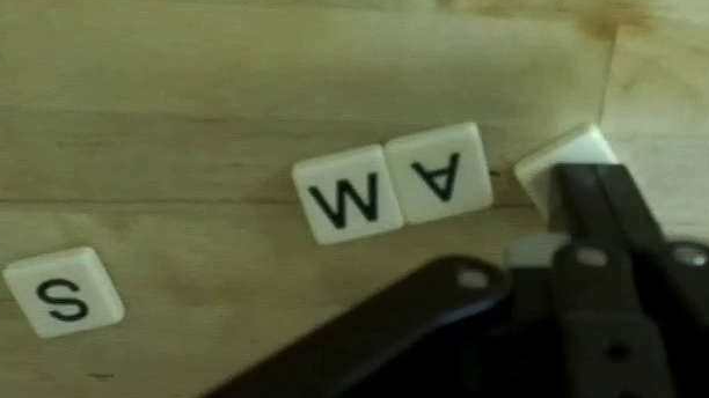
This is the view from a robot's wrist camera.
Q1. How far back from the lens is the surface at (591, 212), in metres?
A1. About 0.142 metres from the camera.

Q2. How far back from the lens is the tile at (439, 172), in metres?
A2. About 0.168 metres from the camera.

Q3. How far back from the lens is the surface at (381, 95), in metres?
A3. About 0.162 metres from the camera.

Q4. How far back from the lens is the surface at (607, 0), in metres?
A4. About 0.151 metres from the camera.

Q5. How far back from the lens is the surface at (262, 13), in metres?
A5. About 0.154 metres from the camera.

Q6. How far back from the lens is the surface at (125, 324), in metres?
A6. About 0.196 metres from the camera.

